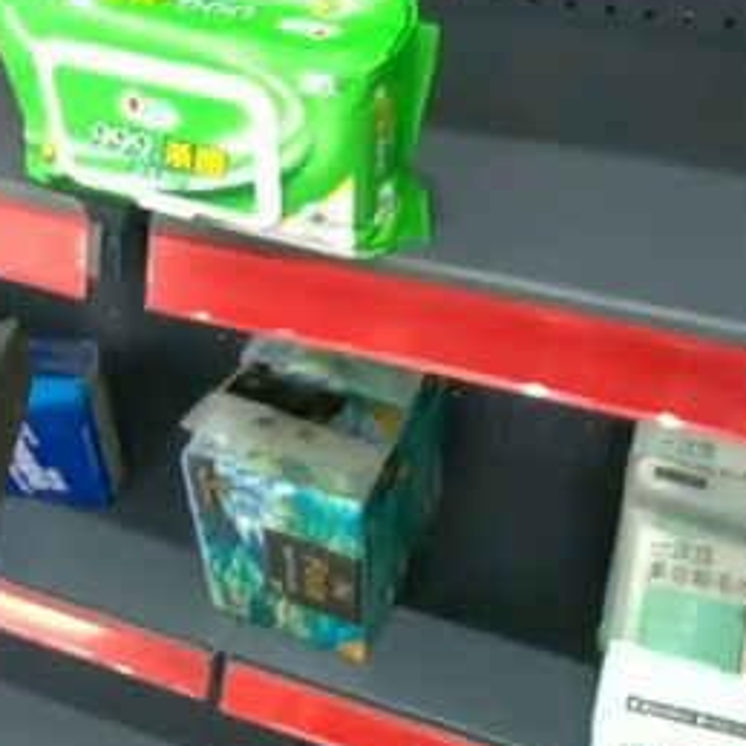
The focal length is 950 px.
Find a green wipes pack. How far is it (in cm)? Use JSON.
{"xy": [214, 82], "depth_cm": 37.9}
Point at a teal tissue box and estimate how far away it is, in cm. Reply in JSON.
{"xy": [315, 502], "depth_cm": 60.7}
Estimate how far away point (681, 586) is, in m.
0.668
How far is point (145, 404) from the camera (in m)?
0.913
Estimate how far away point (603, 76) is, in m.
0.565
